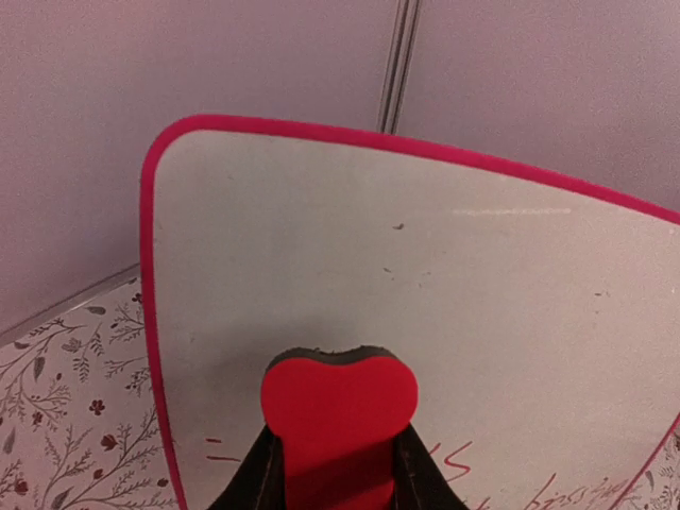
When the eraser at <338, 408> and the spot at <579, 34> are compared by camera distance, the farther is the spot at <579, 34>.
When the spot at <320, 475> and the spot at <468, 118> are compared by camera distance, the farther is the spot at <468, 118>.
When the spot at <100, 135> and the spot at <328, 234> are compared by camera distance, the farther is the spot at <100, 135>.
The Euclidean distance from the eraser at <338, 408> to the spot at <579, 34> measures 59.9cm.
The Euclidean distance from the spot at <320, 475> to the spot at <468, 118> measures 63.7cm.
The spot at <289, 203> sits 12.3cm from the camera.
The spot at <251, 166> sits 11.9cm from the camera.
The Euclidean distance from the spot at <251, 166> to the spot at <328, 234> measures 3.6cm.
